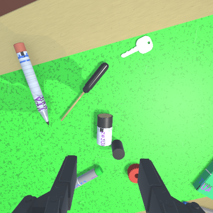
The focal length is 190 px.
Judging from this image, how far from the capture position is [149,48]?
299mm

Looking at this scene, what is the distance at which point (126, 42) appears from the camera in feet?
0.979

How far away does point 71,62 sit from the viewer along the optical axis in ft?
0.994

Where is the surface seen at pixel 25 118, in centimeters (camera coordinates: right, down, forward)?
(-14.2, 2.1, 32.3)

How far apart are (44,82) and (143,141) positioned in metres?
0.203

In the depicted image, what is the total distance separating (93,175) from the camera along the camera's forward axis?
0.336m

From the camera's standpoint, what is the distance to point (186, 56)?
307mm

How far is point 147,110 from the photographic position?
327 millimetres

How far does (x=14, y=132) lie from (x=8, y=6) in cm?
93.1

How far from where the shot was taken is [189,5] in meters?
0.289

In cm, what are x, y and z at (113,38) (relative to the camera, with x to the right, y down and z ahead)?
(1.2, -10.8, 29.7)

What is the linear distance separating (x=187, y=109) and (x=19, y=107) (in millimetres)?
292

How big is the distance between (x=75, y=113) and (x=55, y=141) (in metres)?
0.065

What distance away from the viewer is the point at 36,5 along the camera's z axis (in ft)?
0.923

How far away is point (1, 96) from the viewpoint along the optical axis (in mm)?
313

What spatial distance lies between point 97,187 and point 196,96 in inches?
9.70

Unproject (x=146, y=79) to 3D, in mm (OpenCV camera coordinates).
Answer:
(67, -45, 314)

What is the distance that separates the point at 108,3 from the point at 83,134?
0.217 m
